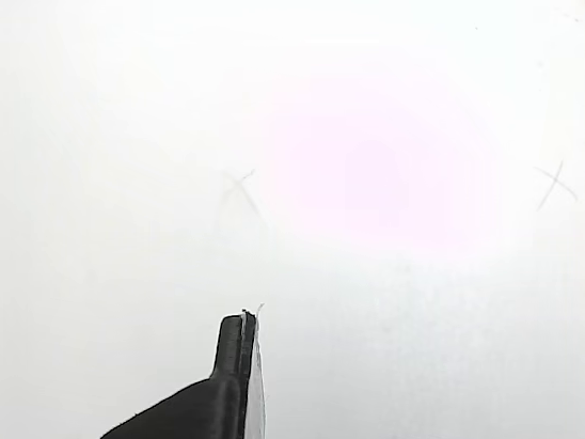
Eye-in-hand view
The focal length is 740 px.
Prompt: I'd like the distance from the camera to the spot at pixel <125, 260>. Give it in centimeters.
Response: 22.4 cm

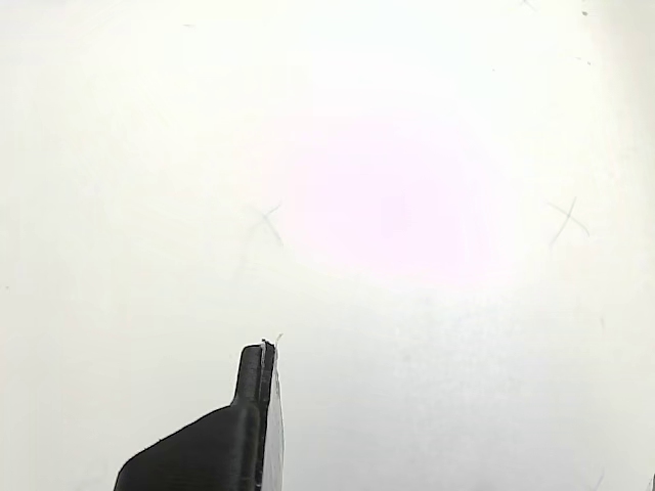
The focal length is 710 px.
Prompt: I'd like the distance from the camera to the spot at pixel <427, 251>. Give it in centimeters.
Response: 22.8 cm

